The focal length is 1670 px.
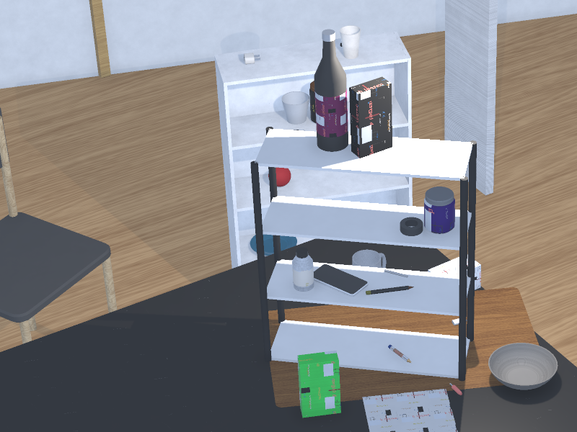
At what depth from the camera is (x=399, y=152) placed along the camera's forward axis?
398.7 cm

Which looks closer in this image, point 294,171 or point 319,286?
point 319,286

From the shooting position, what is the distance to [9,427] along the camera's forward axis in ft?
13.555

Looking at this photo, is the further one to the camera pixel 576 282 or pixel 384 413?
pixel 576 282

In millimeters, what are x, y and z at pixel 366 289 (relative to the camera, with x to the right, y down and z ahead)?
(194, 185, 4194)

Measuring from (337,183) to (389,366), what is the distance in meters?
1.270

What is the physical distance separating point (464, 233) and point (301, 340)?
624 millimetres

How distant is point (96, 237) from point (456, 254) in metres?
1.302

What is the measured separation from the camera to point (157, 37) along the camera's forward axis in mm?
7052

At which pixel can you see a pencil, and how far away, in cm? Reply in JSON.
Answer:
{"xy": [388, 290], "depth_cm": 417.5}

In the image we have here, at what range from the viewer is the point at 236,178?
5.469 m

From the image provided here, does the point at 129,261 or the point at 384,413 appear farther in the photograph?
the point at 129,261

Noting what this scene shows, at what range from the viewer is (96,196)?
20.664 ft

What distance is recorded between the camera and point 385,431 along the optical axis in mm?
4049

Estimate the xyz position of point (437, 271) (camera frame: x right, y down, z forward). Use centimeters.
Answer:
(39.8, 14.9, 446.4)

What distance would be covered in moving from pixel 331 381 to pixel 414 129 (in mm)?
2673

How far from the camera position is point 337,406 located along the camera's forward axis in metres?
4.102

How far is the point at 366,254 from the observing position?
451.5 cm
